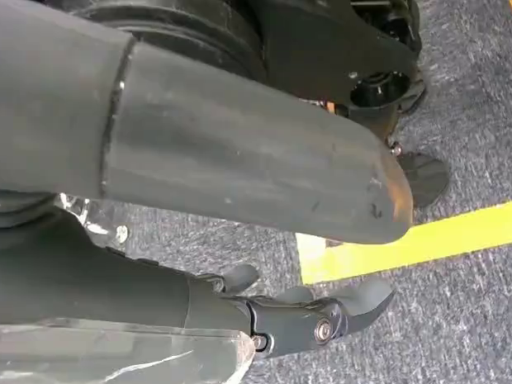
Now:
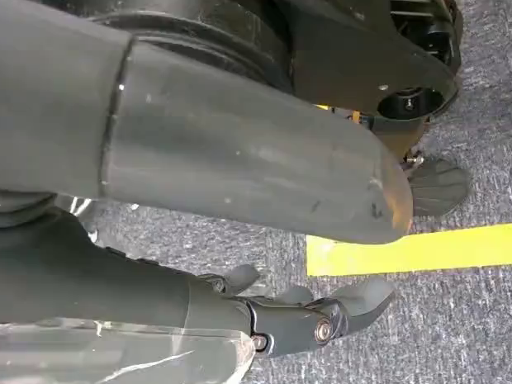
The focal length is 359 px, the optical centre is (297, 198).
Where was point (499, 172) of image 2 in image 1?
[475, 159]
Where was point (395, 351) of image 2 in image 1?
[399, 347]
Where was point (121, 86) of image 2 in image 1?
moved
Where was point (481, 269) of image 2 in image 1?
[471, 254]
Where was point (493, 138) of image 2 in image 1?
[465, 128]
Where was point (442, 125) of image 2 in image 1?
[415, 122]
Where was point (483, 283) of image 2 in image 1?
[475, 268]
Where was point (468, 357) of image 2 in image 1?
[471, 342]
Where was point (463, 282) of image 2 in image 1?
[456, 269]
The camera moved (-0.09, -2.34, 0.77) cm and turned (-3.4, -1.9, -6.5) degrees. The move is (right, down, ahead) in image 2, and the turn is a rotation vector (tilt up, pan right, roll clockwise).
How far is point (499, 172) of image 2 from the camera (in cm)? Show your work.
Match in image 1: (475, 159)
Lens distortion: small
With the camera's turn undone = (475, 159) rotated by (3.4, 1.9, 6.5) degrees = (496, 158)
Parallax in y = 158 - 172 = -14 px
Pixels from centre = 158 - 198 = -40 px
Depth = (focal length * move down - pixels from centre * move ahead) / parallax = (359 * (-2.34) - (-40) * 0.77) / (-14) = (-840.06 - (-30.8)) / (-14) = -809.26 / (-14) = 57.8 cm
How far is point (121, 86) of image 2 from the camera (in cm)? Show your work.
Match in image 1: it moved, so can't triangulate
Depth by eye: about 7.9 cm
